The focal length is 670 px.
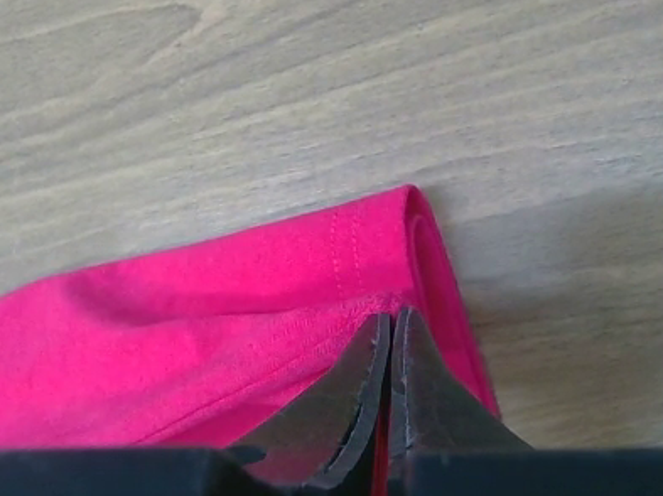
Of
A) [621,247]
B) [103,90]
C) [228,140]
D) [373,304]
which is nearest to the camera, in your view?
[621,247]

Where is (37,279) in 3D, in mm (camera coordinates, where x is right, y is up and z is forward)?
(-100, -11, 243)

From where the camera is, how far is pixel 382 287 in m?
0.19

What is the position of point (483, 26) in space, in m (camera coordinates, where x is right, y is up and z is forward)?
(0.043, 0.063, 0.184)

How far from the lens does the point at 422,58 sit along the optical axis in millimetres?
191

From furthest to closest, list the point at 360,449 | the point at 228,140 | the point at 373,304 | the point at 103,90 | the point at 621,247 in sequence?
the point at 103,90 > the point at 228,140 > the point at 373,304 > the point at 621,247 > the point at 360,449

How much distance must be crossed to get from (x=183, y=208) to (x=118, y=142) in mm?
34

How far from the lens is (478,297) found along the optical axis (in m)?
0.18

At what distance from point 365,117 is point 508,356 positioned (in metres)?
0.08

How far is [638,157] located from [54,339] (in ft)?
0.63

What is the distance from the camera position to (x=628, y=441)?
16.4 cm

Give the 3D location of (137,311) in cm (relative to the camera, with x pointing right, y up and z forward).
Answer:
(-6.1, -2.0, 22.3)

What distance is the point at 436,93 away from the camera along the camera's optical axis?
0.619 feet

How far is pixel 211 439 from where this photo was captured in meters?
0.22

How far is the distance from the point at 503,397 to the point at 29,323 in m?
0.16

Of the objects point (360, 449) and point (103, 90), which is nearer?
point (360, 449)

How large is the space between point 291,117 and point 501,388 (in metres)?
0.10

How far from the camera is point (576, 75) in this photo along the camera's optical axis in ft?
0.57

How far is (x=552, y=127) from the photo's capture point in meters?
0.17

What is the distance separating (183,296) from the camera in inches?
8.50

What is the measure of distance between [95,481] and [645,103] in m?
0.17

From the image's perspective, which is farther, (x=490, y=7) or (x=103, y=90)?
(x=103, y=90)

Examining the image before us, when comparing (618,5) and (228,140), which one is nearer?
(618,5)
